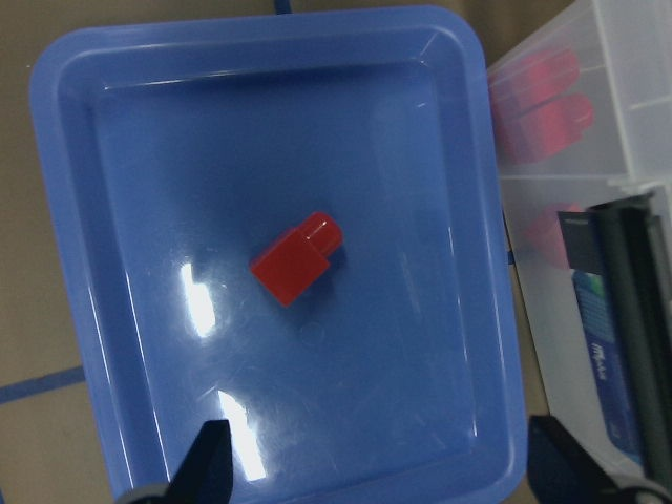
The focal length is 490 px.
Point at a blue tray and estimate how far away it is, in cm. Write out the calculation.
Location: (93, 315)
Edge pixels: (67, 291), (504, 242)
Apparent span = √((504 − 67)² + (291 − 242)²) = 440 px
Actual span ≈ 25.0 cm
Depth = focal length × actual span ÷ apparent span = 490 × 25.0 ÷ 440 = 27.8 cm
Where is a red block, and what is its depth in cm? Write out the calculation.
Location: (298, 259)
Edge pixels: (265, 288), (336, 223)
Apparent span = √((336 − 265)² + (288 − 223)²) = 96 px
Actual span ≈ 5.8 cm
Depth = focal length × actual span ÷ apparent span = 490 × 5.8 ÷ 96 = 29.6 cm
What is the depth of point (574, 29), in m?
0.209
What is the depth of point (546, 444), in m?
0.131
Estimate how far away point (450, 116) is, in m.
0.308
